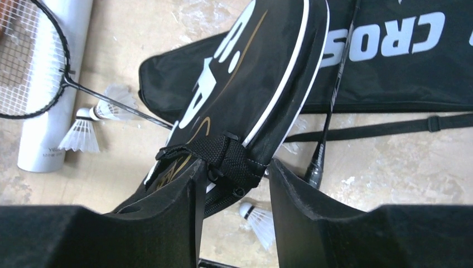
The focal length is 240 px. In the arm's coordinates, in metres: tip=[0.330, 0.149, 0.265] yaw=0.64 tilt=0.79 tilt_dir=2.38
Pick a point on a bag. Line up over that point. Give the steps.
Bag: at (233, 123)
Where the gripper would land: (238, 162)
Error right in the picture: about -0.006 m
Error up in the picture: about 0.023 m
Picture right, in the arm's axes = (cos(yaw), sin(yaw)) = (cos(0.64), sin(0.64)) = (0.802, 0.597)
Picture up, in the arm's axes = (-sin(yaw), cos(yaw)) = (-0.597, 0.802)
Move = error right * picture right + error up * picture up = -0.006 * (0.802, 0.597) + 0.023 * (-0.597, 0.802) = (-0.019, 0.015) m
Target = tip + move = (0.330, 0.149) + (-0.019, 0.015) = (0.311, 0.164) m
Length of the move = sqrt((-0.019)^2 + 0.015^2) = 0.024 m
Lined up to begin with (within 0.02 m)? 0.024 >= 0.02, so no
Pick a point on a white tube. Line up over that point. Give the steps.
White tube: at (46, 128)
Where the gripper would land: (238, 162)
Error right in the picture: about -0.362 m
Error up in the picture: about 0.000 m
Picture right, in the arm's axes = (cos(yaw), sin(yaw)) = (cos(0.64), sin(0.64)) = (0.802, 0.597)
Picture up, in the arm's axes = (-sin(yaw), cos(yaw)) = (-0.597, 0.802)
Move = error right * picture right + error up * picture up = -0.362 * (0.802, 0.597) + 0.000 * (-0.597, 0.802) = (-0.290, -0.216) m
Target = tip + move = (0.330, 0.149) + (-0.290, -0.216) = (0.040, -0.067) m
Length of the move = sqrt((-0.290)^2 + (-0.216)^2) = 0.362 m
Lined up to begin with (within 0.02 m)? 0.362 >= 0.02, so no
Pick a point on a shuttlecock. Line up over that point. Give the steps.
Shuttlecock: at (79, 139)
Where the gripper would land: (238, 162)
Error right in the picture: about -0.312 m
Error up in the picture: about -0.020 m (as if seen from straight overhead; perspective puts the point's pixel above the landing spot)
Picture right, in the arm's axes = (cos(yaw), sin(yaw)) = (cos(0.64), sin(0.64)) = (0.802, 0.597)
Picture up, in the arm's axes = (-sin(yaw), cos(yaw)) = (-0.597, 0.802)
Move = error right * picture right + error up * picture up = -0.312 * (0.802, 0.597) + (-0.020) * (-0.597, 0.802) = (-0.238, -0.202) m
Target = tip + move = (0.330, 0.149) + (-0.238, -0.202) = (0.092, -0.053) m
Length of the move = sqrt((-0.238)^2 + (-0.202)^2) = 0.312 m
Lined up to begin with (within 0.02 m)? 0.312 >= 0.02, so no
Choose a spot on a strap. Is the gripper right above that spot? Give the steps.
Strap: at (437, 123)
Where the gripper would land: (238, 162)
Error right in the picture: about 0.256 m
Error up in the picture: about 0.012 m
Picture right, in the arm's axes = (cos(yaw), sin(yaw)) = (cos(0.64), sin(0.64)) = (0.802, 0.597)
Picture up, in the arm's axes = (-sin(yaw), cos(yaw)) = (-0.597, 0.802)
Move = error right * picture right + error up * picture up = 0.256 * (0.802, 0.597) + 0.012 * (-0.597, 0.802) = (0.198, 0.162) m
Target = tip + move = (0.330, 0.149) + (0.198, 0.162) = (0.528, 0.311) m
Length of the move = sqrt(0.198^2 + 0.162^2) = 0.256 m
Lined up (within 0.02 m)? 0.256 >= 0.02, so no
